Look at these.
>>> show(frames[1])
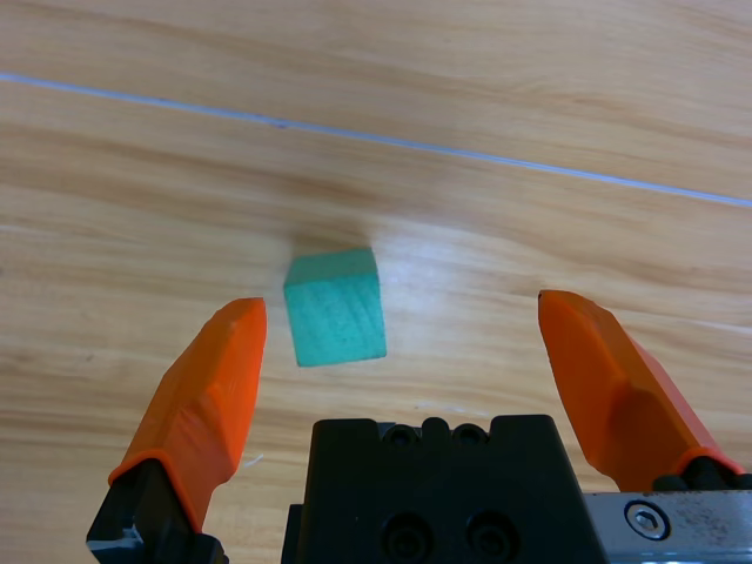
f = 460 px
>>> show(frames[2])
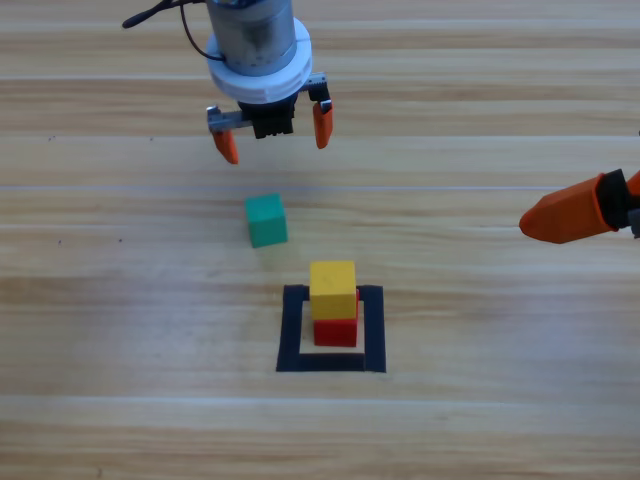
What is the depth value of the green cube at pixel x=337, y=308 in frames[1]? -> Approximately 19.7cm.
